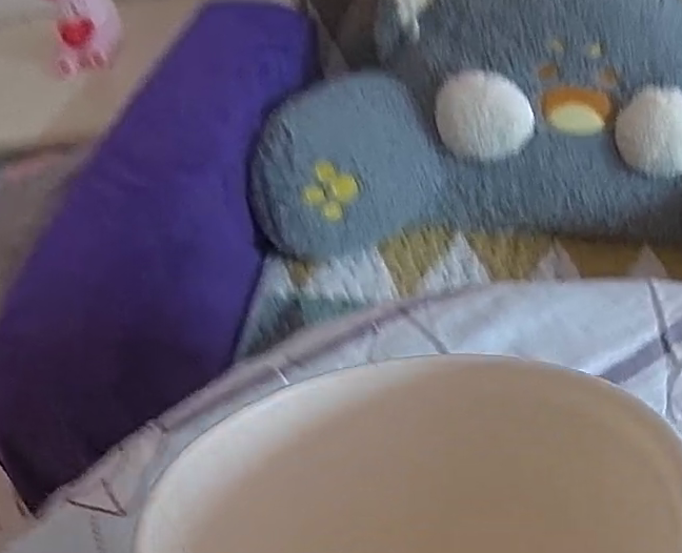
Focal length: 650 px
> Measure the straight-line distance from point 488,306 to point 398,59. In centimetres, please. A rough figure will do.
48 cm.
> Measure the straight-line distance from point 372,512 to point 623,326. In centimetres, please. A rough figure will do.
17 cm.
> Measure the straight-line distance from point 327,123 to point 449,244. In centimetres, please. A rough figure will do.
19 cm.
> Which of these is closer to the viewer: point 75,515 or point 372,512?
Point 372,512.
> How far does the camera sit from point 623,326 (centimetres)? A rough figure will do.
22 cm.
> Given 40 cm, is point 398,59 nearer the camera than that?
No.
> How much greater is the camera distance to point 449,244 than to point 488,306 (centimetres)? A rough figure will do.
46 cm.
